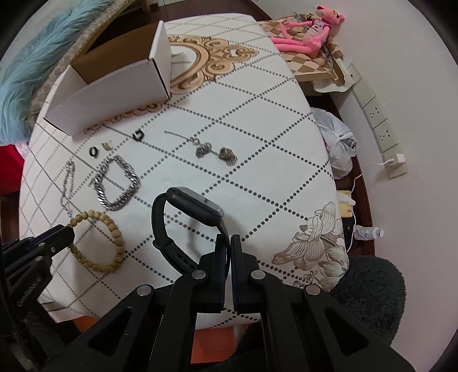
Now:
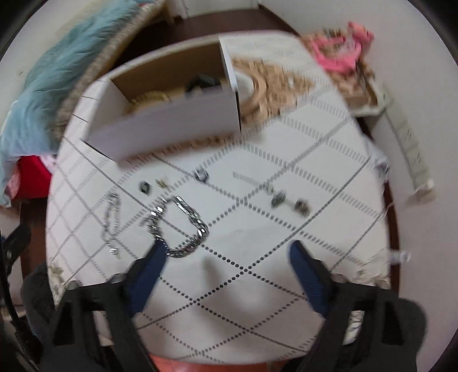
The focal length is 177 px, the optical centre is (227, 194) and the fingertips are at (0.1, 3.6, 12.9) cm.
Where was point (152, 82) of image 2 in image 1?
[106, 64]
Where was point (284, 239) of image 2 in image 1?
[209, 187]
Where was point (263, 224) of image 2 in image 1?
[189, 173]
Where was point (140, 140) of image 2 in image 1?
[89, 113]
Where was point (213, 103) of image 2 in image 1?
[136, 72]
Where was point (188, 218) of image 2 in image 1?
[124, 172]
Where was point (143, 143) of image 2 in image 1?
[91, 115]
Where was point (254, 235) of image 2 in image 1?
[180, 184]
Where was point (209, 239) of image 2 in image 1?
[140, 190]
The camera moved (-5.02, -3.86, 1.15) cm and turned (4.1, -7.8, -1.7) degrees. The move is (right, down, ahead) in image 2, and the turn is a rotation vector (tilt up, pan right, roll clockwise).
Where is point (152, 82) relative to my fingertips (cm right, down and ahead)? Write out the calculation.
In image 1: (106, 64)
Lens distortion: too large to triangulate
Estimated depth ≈ 21.3 cm
Right of the camera ≈ -11.6 cm
Down from the camera ≈ -17.3 cm
From the fingertips = (right, down, depth) - fingertips = (-11.6, -17.3, 21.3) - (0.1, 3.6, 12.9) = (-11.7, -20.9, 8.4) cm
Between the fingers? no
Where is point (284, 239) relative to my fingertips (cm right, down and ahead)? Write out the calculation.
In image 1: (209, 187)
Lens distortion: too large to triangulate
Estimated depth ≈ 16.3 cm
Right of the camera ≈ 5.6 cm
Down from the camera ≈ 4.4 cm
From the fingertips = (right, down, depth) - fingertips = (5.6, 4.4, 16.3) - (0.1, 3.6, 12.9) = (5.5, 0.8, 3.4) cm
Between the fingers? no
